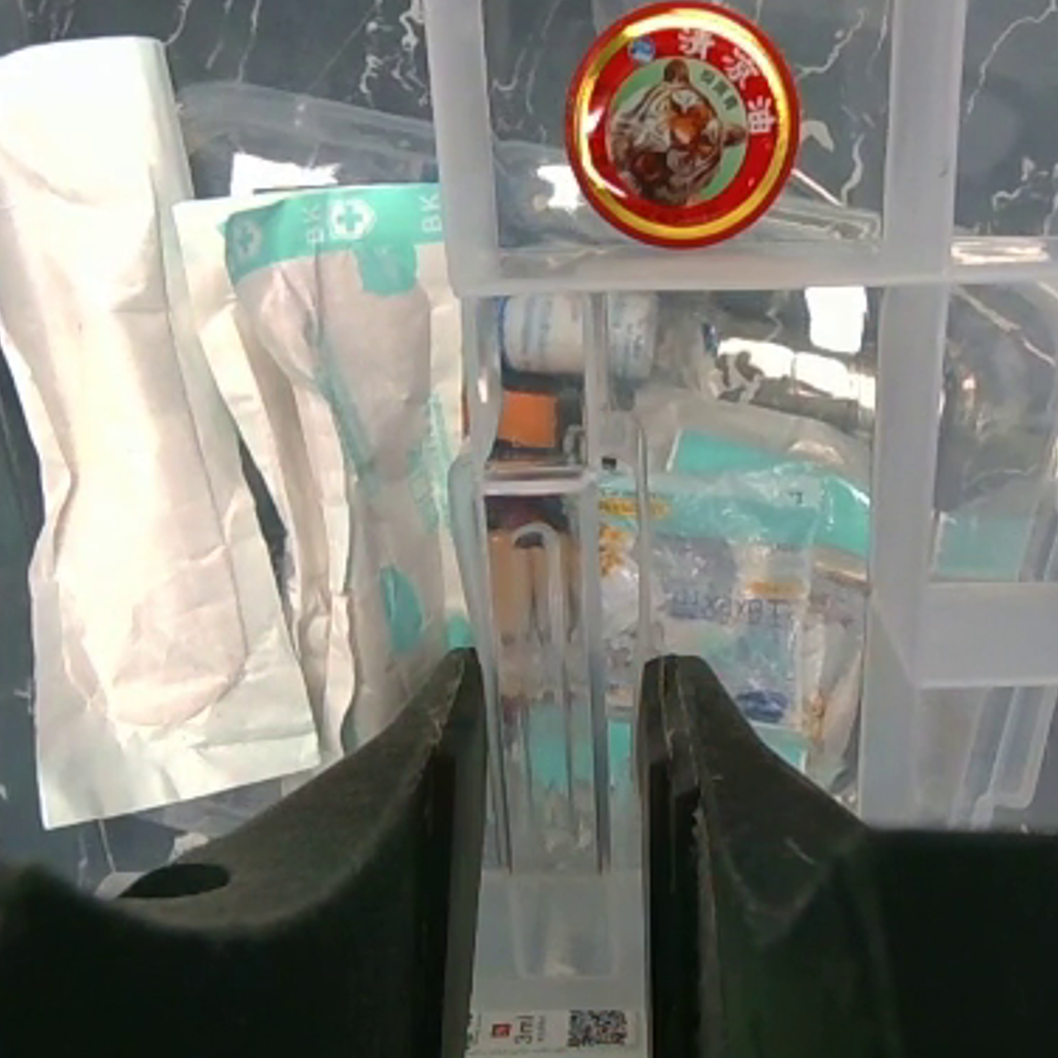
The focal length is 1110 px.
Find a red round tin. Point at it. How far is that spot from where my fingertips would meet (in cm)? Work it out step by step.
Where the fingertips would meet: pixel (574, 672), depth ≈ 14.9 cm
Red round tin: pixel (685, 116), depth ≈ 12.7 cm
Forward = object depth − fingertip depth = 12.7 − 14.9 = -2.2 cm
Right of the fingertips ≈ 1.4 cm
Down from the fingertips ≈ -6.6 cm
Distance = √(forward² + right² + down²) = √((-2.2)² + 1.4² + (-6.6)²) = 7.1 cm
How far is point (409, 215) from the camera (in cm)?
13.1
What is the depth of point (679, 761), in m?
0.104
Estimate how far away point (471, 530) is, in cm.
14.5
